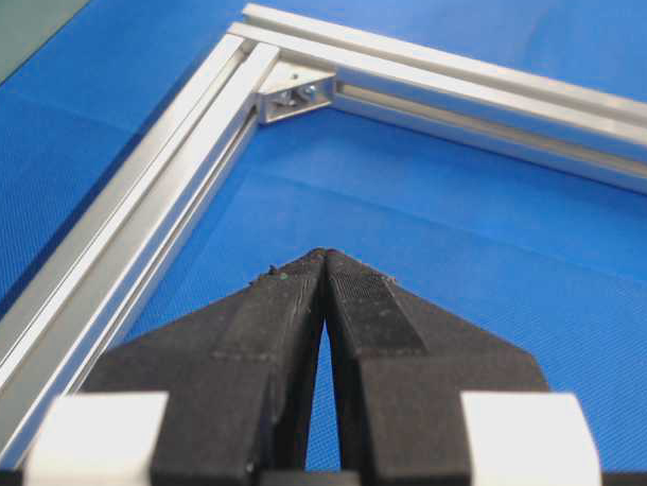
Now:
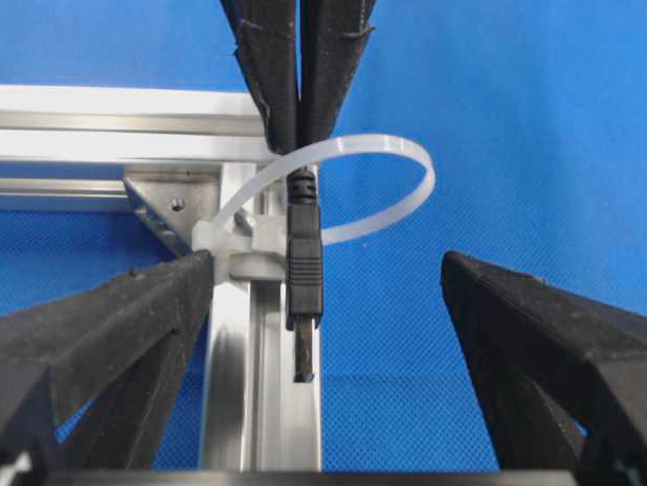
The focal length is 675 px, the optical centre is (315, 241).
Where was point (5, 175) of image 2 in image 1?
[601, 148]
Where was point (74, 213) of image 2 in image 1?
[624, 187]
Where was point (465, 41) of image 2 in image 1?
out of view
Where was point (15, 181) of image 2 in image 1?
[602, 154]
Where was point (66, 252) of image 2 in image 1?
[621, 209]
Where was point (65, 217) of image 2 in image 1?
[617, 188]
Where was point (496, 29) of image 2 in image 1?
out of view
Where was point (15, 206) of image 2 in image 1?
[588, 171]
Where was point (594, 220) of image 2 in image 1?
out of view
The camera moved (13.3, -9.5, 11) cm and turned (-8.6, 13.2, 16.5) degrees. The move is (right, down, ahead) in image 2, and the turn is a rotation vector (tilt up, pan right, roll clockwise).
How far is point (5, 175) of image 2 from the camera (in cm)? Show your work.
Match in image 1: (601, 148)
Lens distortion: small
Corrected for the turn = (601, 148) rotated by (8.6, -13.2, -16.5) degrees = (390, -3)
Parallax in x = 390 - 5 = 385 px
Pixels from centre = 390 - 315 = 75 px
Depth = (focal length * move right - pixels from centre * move ahead) / parallax = (675 * 13.3 - 75 * 11) / 385 = (8977.5 - 825) / 385 = 8152.5 / 385 = 21.2 cm
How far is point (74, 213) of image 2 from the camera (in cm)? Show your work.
Match in image 1: (624, 187)
Lens distortion: small
Corrected for the turn = (624, 187) rotated by (8.6, -13.2, -16.5) degrees = (419, 30)
Parallax in x = 419 - 74 = 345 px
Pixels from centre = 419 - 315 = 104 px
Depth = (focal length * move right - pixels from centre * move ahead) / parallax = (675 * 13.3 - 104 * 11) / 345 = (8977.5 - 1144) / 345 = 7833.5 / 345 = 22.7 cm
